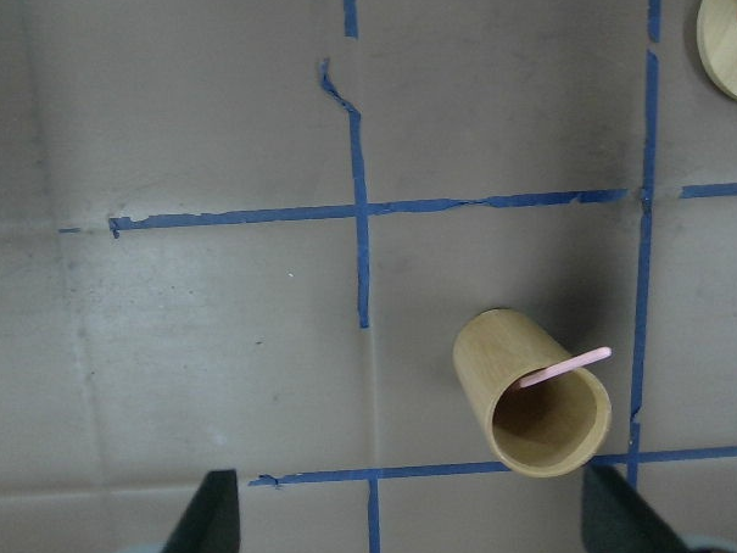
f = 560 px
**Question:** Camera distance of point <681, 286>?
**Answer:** About 18.8 inches.

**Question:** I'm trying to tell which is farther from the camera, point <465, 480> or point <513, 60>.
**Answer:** The more distant is point <465, 480>.

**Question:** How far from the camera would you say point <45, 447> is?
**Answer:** Somewhere near 19.8 inches.

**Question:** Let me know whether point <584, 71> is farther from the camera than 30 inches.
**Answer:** no

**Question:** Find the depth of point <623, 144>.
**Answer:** It's 17.8 inches away.

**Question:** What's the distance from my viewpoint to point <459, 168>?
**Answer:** Maybe 17.9 inches.

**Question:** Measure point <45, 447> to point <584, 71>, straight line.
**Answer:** Straight line: 22.0 inches.

